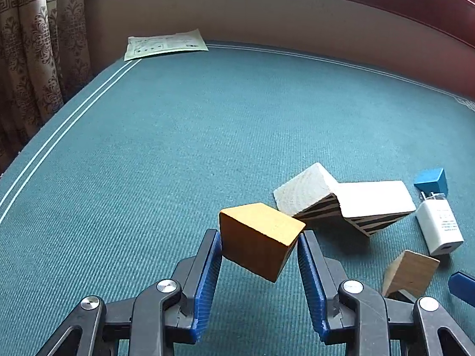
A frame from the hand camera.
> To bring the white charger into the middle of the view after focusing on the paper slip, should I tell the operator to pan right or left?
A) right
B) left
A
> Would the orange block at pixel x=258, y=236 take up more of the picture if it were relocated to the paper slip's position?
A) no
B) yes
A
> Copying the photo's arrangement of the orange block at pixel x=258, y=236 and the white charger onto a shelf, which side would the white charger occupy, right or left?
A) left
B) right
B
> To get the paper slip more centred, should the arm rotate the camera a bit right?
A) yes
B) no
B
